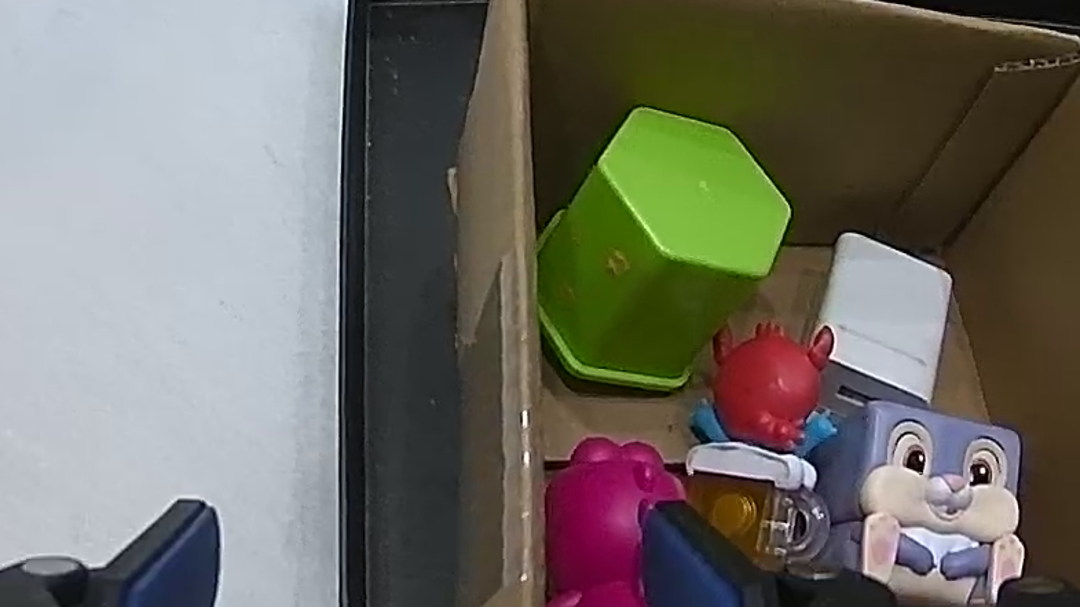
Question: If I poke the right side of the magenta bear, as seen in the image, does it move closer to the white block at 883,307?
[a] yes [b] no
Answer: b

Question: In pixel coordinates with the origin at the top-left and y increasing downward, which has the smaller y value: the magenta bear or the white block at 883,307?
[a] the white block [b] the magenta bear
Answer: a

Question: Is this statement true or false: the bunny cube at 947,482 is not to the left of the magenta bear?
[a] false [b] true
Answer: b

